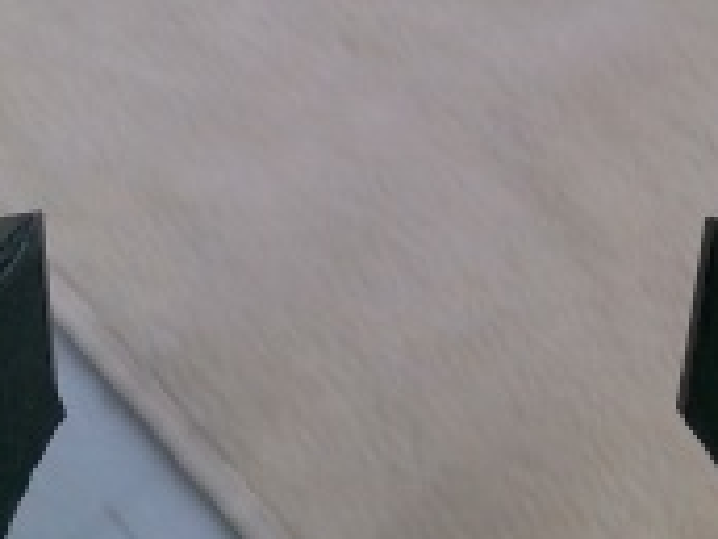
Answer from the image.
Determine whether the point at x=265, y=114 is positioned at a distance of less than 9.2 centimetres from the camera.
No.
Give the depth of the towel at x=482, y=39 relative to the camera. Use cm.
23.4
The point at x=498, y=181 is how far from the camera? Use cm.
21.1
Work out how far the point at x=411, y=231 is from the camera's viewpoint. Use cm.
20.1
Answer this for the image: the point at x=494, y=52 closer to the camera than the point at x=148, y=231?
No.
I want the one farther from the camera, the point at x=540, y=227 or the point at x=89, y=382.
point at x=540, y=227
